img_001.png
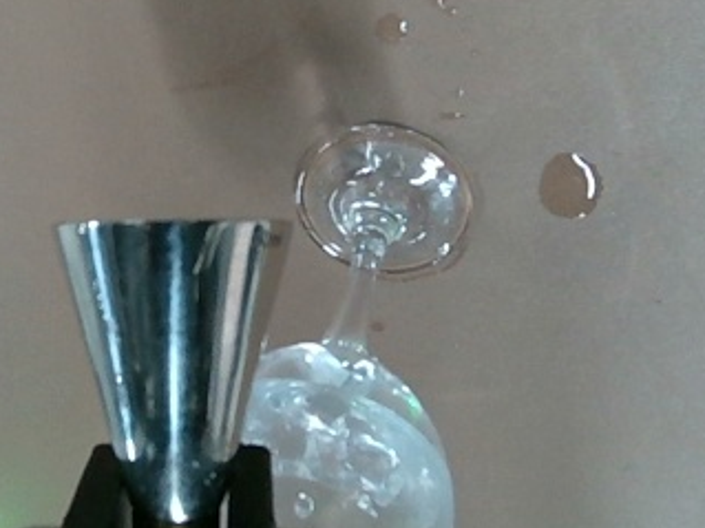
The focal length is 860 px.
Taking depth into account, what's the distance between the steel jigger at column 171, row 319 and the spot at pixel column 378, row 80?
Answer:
19.9 cm
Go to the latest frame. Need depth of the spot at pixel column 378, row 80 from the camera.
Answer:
30.8 cm
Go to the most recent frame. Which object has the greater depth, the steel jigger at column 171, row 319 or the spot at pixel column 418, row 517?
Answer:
the spot at pixel column 418, row 517
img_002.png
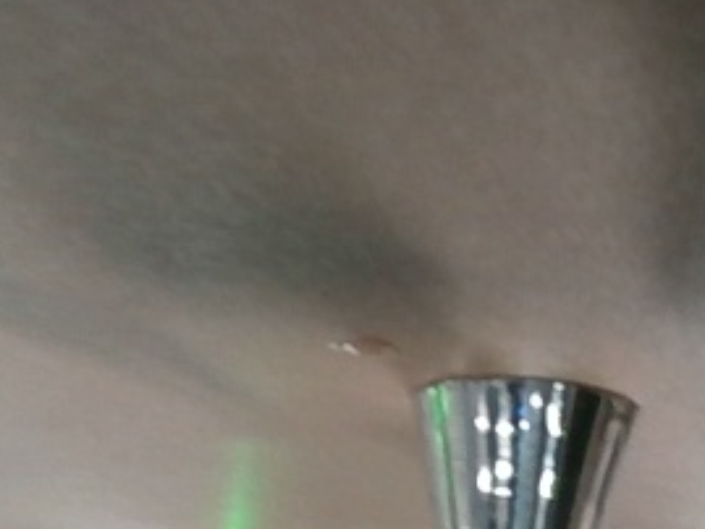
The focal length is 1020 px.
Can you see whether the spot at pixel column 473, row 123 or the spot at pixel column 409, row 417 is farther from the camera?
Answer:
the spot at pixel column 409, row 417
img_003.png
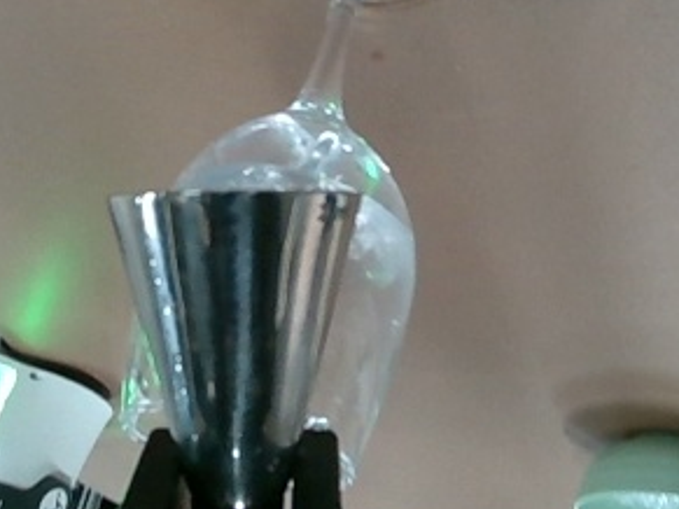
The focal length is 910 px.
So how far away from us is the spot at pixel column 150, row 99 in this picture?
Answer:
44.5 cm
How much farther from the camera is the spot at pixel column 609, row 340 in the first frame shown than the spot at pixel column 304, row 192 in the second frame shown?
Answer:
26.2 cm
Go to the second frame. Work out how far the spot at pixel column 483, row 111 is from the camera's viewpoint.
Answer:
8.6 cm
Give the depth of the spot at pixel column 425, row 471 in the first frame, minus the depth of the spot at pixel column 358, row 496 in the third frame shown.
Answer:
-81.1 cm
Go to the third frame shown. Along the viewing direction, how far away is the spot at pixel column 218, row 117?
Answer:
45.1 cm
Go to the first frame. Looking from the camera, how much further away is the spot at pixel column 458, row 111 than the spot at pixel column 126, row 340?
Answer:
18.3 cm
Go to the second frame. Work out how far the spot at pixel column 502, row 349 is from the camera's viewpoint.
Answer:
15.1 cm
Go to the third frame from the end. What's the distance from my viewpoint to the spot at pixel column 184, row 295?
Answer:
12.7 cm
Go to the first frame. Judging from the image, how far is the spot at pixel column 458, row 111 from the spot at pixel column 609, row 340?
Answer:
12.2 cm
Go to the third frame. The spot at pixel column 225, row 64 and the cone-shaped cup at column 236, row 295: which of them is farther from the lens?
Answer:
the spot at pixel column 225, row 64
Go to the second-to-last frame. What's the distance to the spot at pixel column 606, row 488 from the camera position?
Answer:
17.4 cm
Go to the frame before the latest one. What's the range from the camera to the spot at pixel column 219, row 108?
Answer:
9.2 cm
